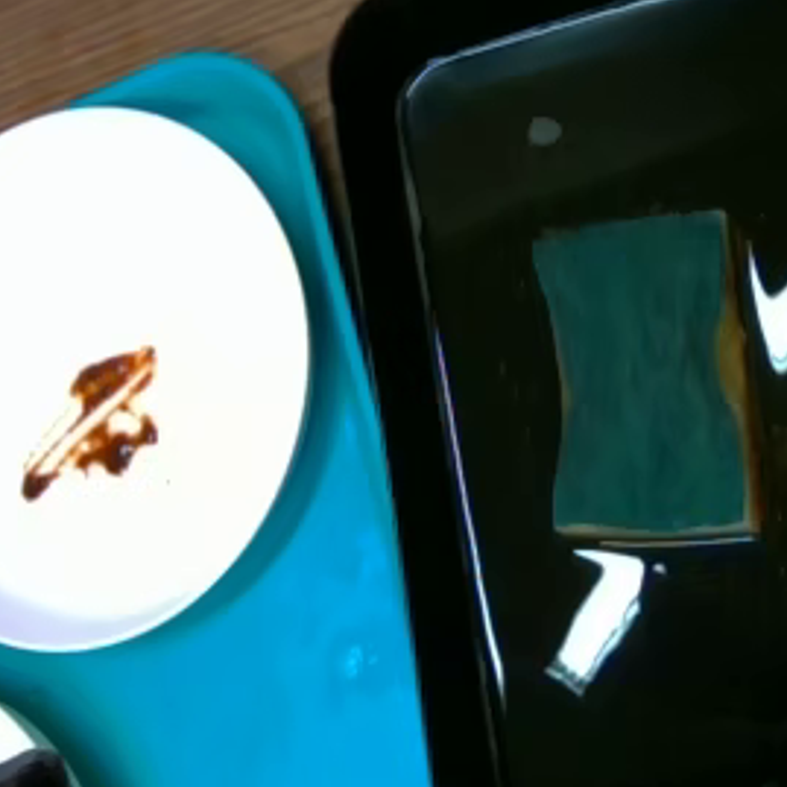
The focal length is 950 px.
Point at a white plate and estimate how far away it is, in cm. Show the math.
Pixel: (95, 247)
Edge pixels: (81, 109), (81, 648)
Span in pixels = 648 - 109 = 539 px
True span ~ 18.7 cm
Distance = focal length * true span / span in pixels = 950 * 18.7 / 539 = 33.0 cm
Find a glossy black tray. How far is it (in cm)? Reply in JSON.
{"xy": [729, 697], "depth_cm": 27.3}
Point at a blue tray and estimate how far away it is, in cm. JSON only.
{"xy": [235, 724], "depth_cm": 31.5}
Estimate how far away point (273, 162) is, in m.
0.325
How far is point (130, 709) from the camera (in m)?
0.327
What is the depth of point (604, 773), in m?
0.281
